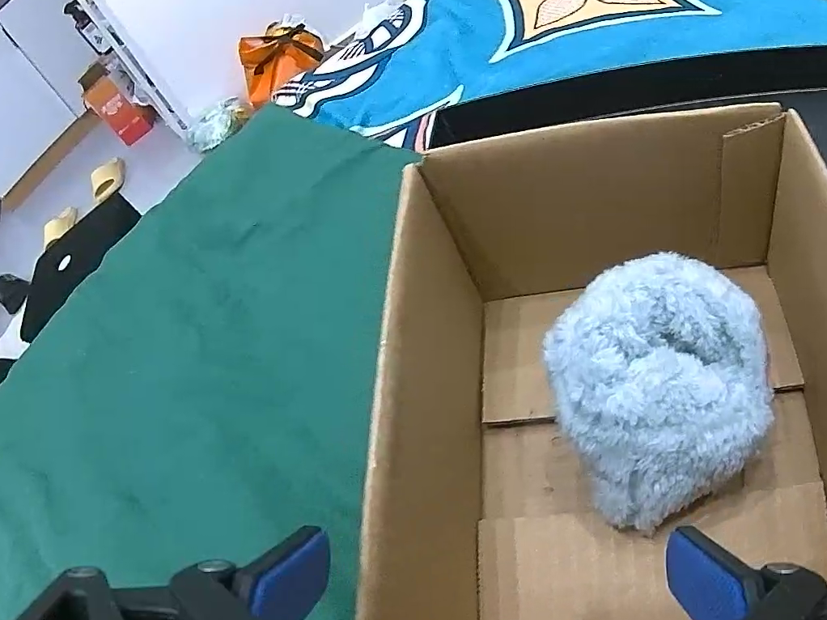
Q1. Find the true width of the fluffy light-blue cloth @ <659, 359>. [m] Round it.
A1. 0.07 meters

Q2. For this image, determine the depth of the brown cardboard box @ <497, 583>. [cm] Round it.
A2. 23 centimeters

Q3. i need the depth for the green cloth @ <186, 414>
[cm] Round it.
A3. 35 centimeters

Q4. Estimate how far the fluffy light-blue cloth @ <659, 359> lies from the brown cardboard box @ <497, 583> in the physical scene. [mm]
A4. 108 millimeters

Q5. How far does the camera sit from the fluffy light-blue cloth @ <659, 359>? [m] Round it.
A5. 0.19 meters

